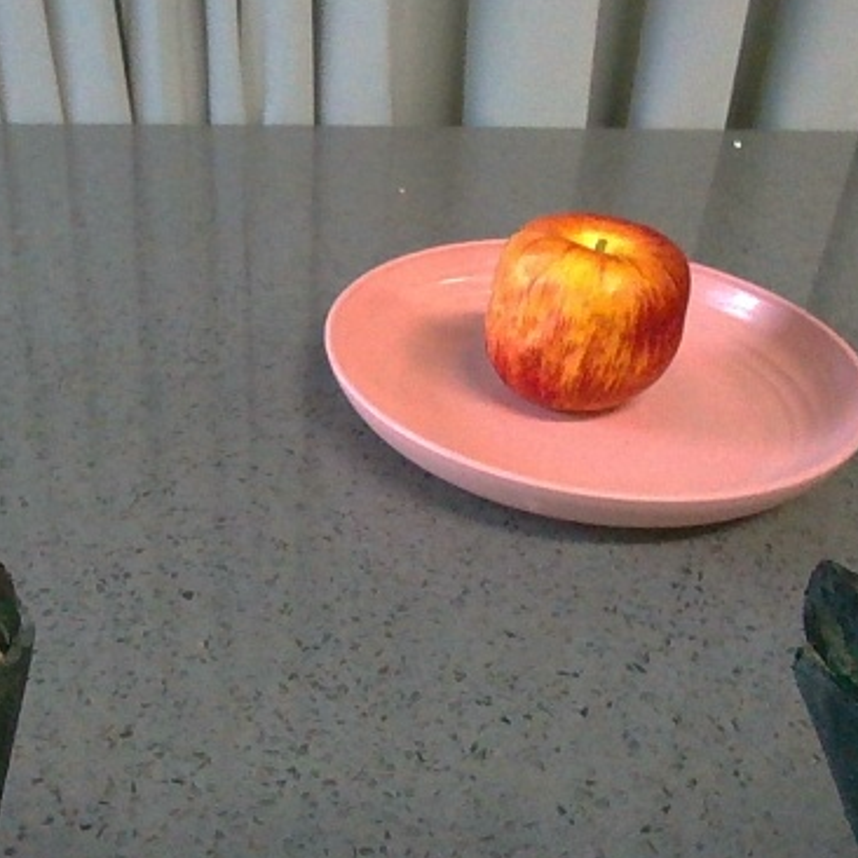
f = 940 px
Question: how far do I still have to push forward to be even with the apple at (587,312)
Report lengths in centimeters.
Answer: 19.9

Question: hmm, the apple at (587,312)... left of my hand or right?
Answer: right

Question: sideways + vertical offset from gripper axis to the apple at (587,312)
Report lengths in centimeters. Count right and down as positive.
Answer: [8.2, 6.5]

